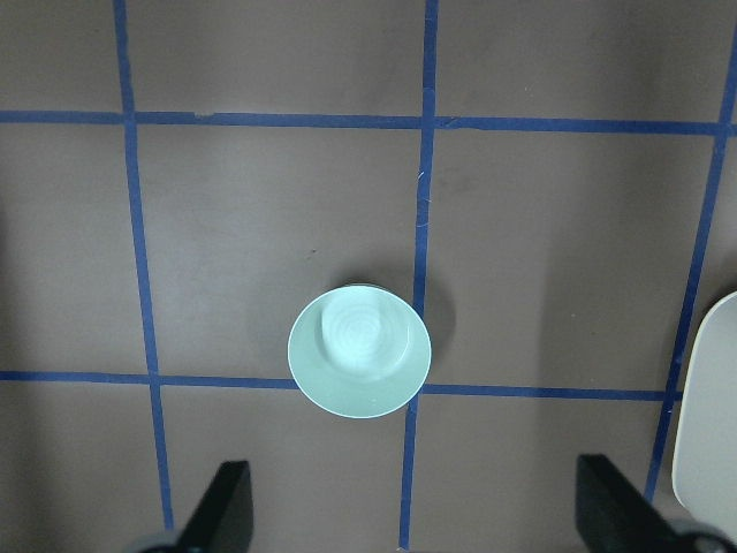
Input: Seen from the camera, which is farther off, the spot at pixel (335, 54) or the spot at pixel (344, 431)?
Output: the spot at pixel (344, 431)
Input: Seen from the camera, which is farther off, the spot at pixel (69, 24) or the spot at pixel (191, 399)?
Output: the spot at pixel (191, 399)
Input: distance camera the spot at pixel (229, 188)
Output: 44.9 cm
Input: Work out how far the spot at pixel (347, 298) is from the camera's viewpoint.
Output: 47.0 cm
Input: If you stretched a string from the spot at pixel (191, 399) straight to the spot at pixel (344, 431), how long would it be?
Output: 14.9 cm
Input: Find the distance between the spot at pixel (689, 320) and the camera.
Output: 47.1 cm
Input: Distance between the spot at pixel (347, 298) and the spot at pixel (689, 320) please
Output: 30.4 cm
